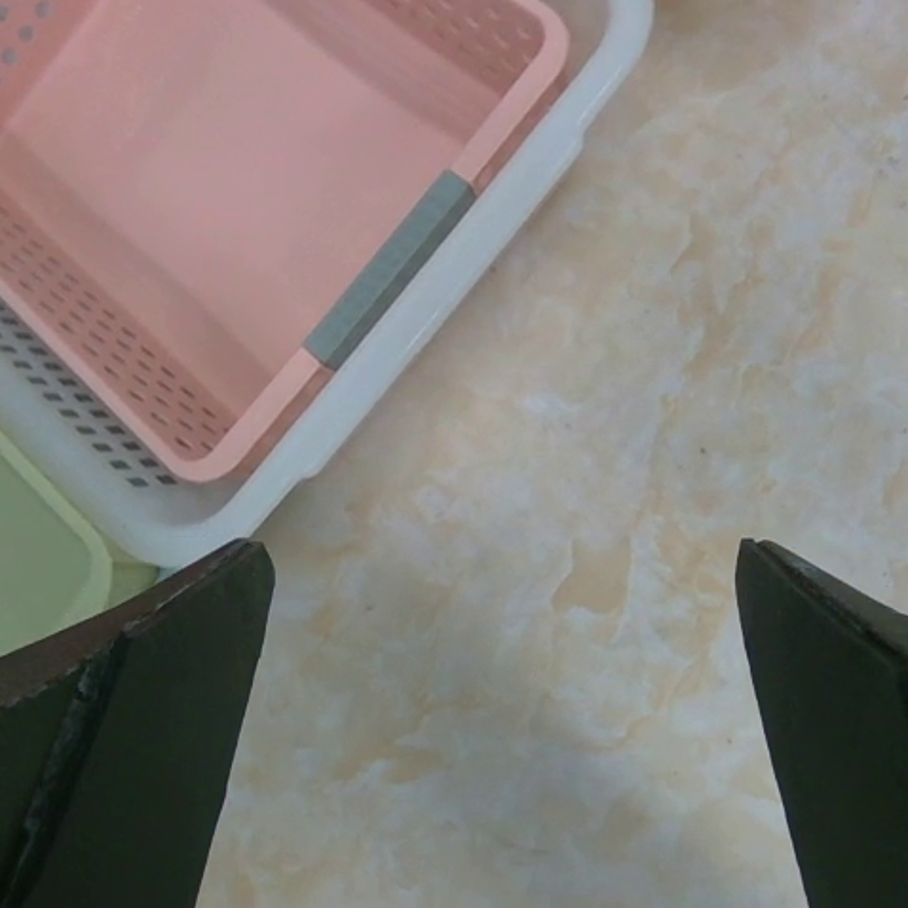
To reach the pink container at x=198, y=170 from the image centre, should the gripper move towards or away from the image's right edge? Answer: away from
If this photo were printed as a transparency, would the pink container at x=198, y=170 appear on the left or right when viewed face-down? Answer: right
